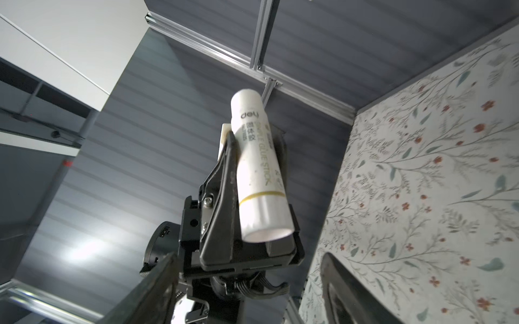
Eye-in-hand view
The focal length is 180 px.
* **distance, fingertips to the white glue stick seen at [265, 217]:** 3 centimeters
